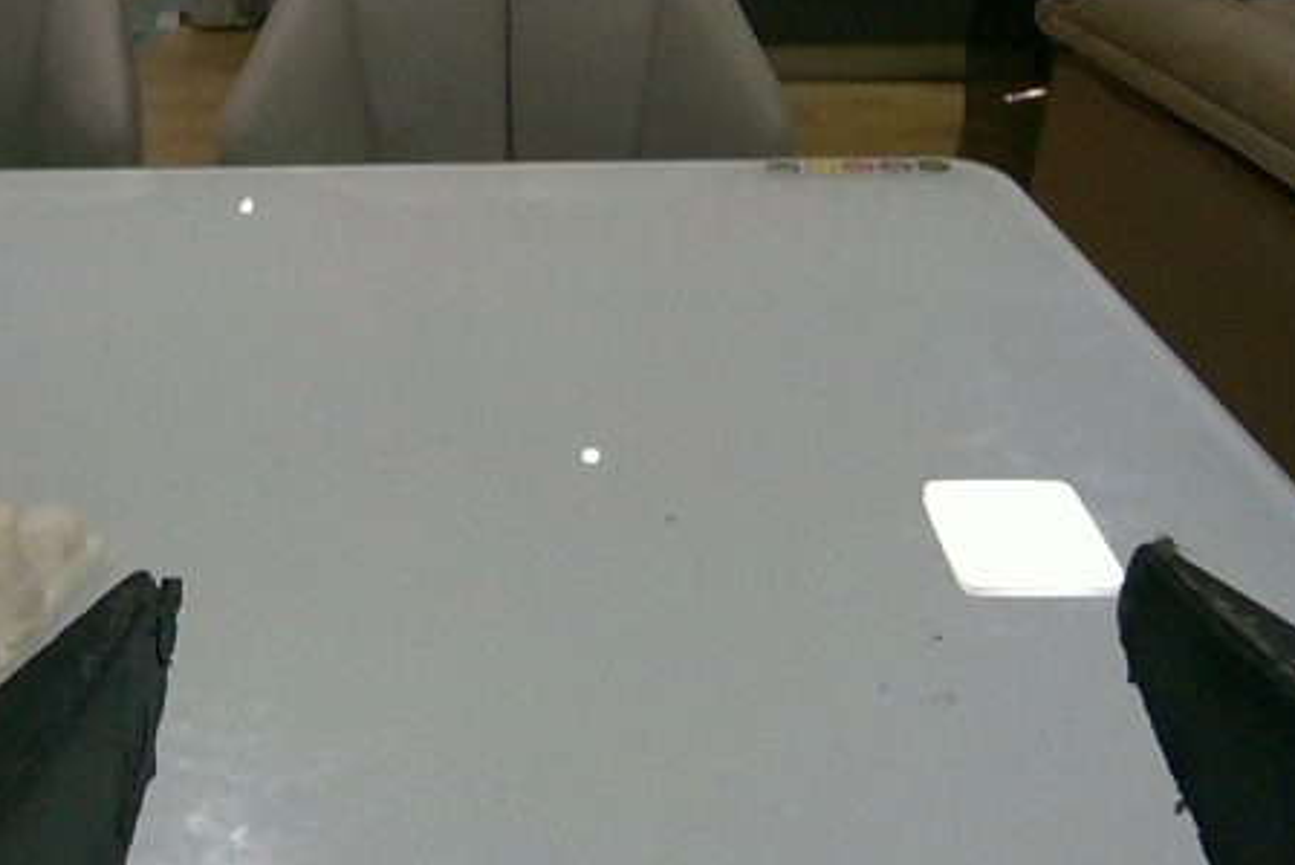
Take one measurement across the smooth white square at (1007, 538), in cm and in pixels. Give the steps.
True size ≈ 7.2 cm
Opposite edges: (940, 538), (1102, 538)
Size in the image = 1102 - 940 = 162 px
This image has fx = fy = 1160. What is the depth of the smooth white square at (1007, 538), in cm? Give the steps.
Depth = focal length * true size / size in the image = 1160 * 7.2 / 162 = 51.6 cm
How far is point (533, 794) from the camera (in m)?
0.395
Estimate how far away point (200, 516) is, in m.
0.528
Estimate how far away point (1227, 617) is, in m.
0.086
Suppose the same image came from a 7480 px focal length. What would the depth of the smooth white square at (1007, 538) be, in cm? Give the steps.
Depth = focal length * true size / size in the image = 7480 * 7.2 / 162 = 332.4 cm
